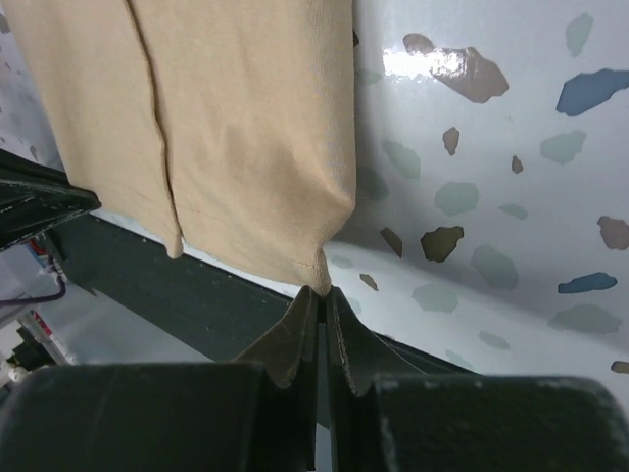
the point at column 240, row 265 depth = 0.20 m
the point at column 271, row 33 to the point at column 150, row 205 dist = 0.14 m
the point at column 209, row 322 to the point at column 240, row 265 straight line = 0.12 m
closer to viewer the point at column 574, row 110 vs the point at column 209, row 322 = the point at column 574, row 110
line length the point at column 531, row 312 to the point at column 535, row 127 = 0.07 m
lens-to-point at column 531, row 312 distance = 0.14 m
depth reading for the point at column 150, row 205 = 0.23 m
